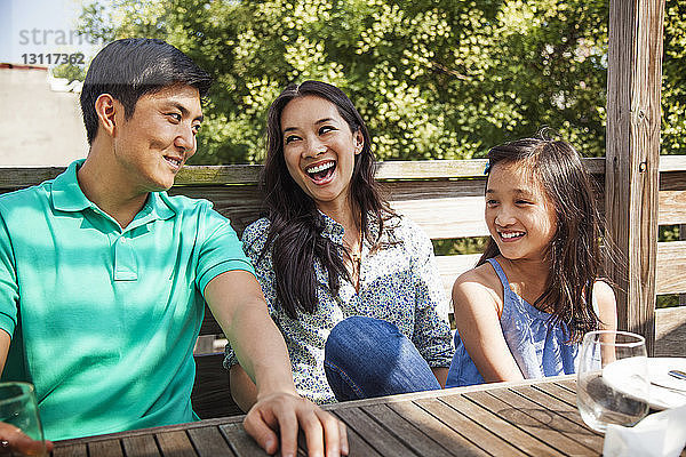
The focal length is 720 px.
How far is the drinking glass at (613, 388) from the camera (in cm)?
96.8
